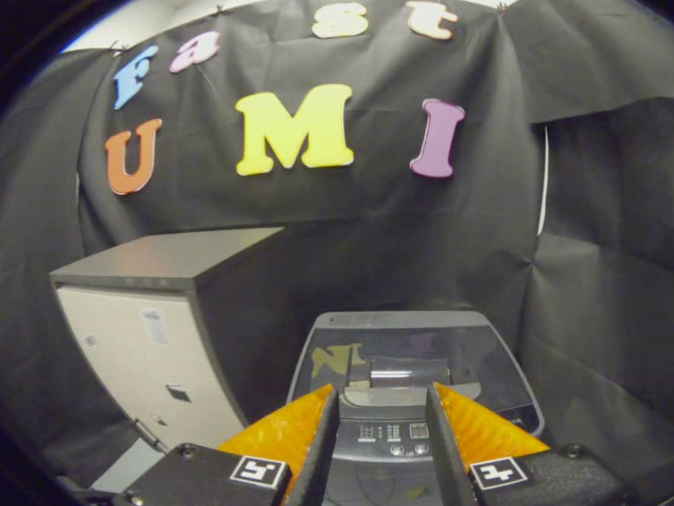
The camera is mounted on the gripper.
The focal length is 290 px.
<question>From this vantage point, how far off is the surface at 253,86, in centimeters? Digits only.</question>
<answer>68.0</answer>
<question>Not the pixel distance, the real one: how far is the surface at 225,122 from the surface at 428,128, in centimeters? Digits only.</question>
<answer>57.7</answer>
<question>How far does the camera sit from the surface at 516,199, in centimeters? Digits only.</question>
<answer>68.4</answer>
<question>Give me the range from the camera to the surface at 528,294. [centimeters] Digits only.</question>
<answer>72.8</answer>
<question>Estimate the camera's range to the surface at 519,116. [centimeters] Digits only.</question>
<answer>62.6</answer>
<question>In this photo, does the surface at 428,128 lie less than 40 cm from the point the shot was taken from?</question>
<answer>No.</answer>
